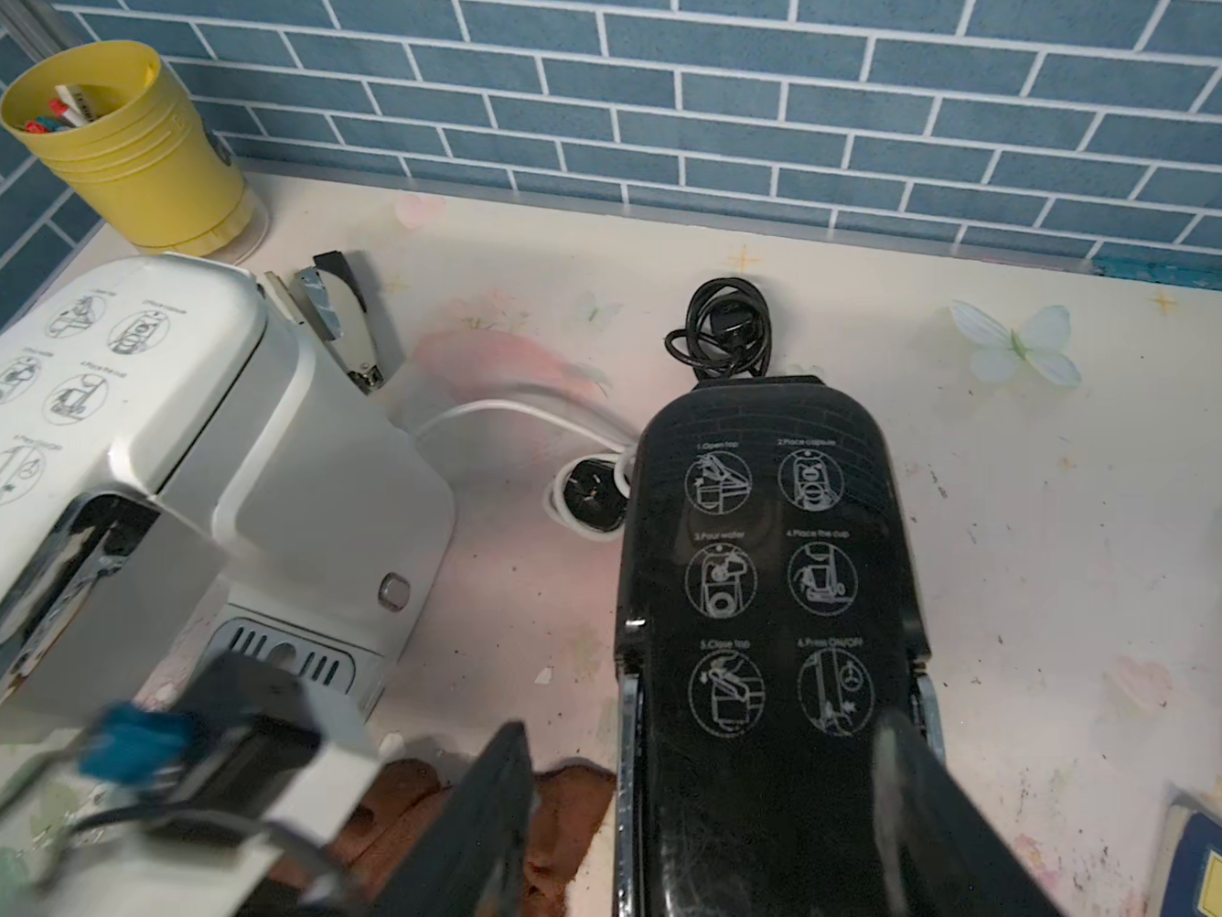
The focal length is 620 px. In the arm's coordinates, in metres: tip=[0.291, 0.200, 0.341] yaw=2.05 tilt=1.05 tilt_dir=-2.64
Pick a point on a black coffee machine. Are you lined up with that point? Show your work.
Black coffee machine: at (759, 543)
Going straight down, the gripper lands at: (703, 781)
Error right in the picture: about 0.019 m
Error up in the picture: about 0.063 m
Picture right, in the arm's axes = (cos(yaw), sin(yaw)) = (cos(2.05), sin(2.05)) = (-0.461, 0.887)
Picture up, in the arm's axes = (-sin(yaw), cos(yaw)) = (-0.887, -0.461)
Move = error right * picture right + error up * picture up = 0.019 * (-0.461, 0.887) + 0.063 * (-0.887, -0.461) = (-0.065, -0.012) m
Goal = tip + move = (0.291, 0.200) + (-0.065, -0.012) = (0.226, 0.188) m
Distance to move = sqrt((-0.065)^2 + (-0.012)^2) = 0.066 m
Lined up (within 0.02 m)? 0.066 >= 0.02, so no
